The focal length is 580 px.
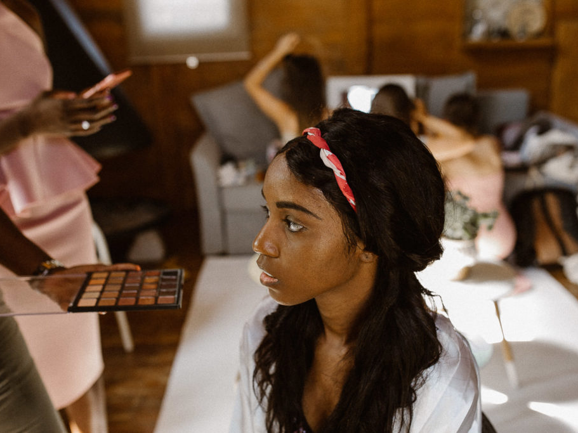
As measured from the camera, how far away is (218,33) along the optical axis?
12.8ft

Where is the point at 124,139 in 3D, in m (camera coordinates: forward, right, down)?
(2.84, -0.81, -0.38)

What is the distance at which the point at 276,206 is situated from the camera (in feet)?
2.77

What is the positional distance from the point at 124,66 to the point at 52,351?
2.87 metres

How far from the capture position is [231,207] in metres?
3.25

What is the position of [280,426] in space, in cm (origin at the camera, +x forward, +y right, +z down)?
(104, -1, 38)

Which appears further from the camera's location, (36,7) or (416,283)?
(36,7)

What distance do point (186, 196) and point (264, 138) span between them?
91 cm

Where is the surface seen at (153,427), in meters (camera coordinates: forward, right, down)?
(1.99, -0.47, 0.73)

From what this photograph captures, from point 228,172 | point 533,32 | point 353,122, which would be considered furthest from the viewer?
point 533,32

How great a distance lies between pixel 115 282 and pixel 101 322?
1778mm

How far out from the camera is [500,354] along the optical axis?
91.9 inches

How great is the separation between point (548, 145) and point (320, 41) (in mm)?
1668

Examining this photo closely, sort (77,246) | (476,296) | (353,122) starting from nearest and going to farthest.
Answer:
(353,122) → (77,246) → (476,296)

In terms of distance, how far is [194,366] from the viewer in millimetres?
2337

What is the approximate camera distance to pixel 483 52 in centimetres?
394

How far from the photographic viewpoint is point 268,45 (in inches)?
155

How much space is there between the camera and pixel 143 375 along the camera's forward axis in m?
2.30

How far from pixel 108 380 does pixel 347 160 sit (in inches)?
71.1

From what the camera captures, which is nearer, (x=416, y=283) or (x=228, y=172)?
(x=416, y=283)

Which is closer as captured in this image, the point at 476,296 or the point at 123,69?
the point at 476,296

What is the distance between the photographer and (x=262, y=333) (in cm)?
111

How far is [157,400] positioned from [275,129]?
6.44ft
